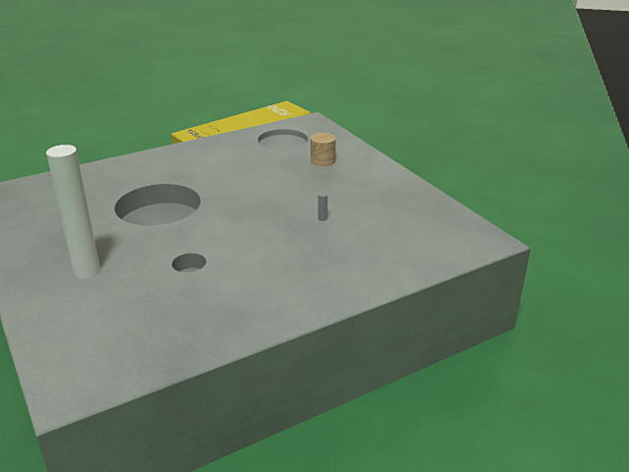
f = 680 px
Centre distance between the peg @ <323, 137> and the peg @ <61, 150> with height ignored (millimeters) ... 132
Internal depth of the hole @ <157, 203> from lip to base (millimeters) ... 10
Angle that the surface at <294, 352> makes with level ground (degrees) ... 90
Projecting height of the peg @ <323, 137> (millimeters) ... 13
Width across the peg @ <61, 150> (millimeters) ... 10
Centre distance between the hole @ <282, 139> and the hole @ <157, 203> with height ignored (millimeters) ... 88
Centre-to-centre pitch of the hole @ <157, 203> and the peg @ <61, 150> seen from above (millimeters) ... 55
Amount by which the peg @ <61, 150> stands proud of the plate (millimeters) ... 50
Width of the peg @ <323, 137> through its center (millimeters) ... 12
